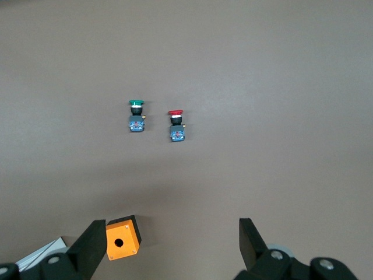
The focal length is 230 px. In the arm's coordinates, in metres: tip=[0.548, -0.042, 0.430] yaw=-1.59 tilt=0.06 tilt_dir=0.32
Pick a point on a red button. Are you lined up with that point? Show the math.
Red button: pixel (176, 125)
Where the gripper would land: (185, 154)
Offset right in the image ≈ -0.022 m
Offset up in the image ≈ 0.076 m
Image right, in the arm's axes = (cos(yaw), sin(yaw)) = (cos(-1.59), sin(-1.59)) = (-0.019, -1.000)
Image up, in the arm's axes = (-sin(yaw), cos(yaw)) = (1.000, -0.019)
Move = offset right × image right + offset up × image up = -0.022 × (-0.019, -1.000) + 0.076 × (1.000, -0.019) = (0.076, 0.021) m
Goal = tip + move = (0.548, -0.042) + (0.076, 0.021) = (0.624, -0.021) m
Distance to move = √(0.076² + 0.021²) = 0.079 m
Lined up (within 0.02 m)? 0.079 ≥ 0.02, so no
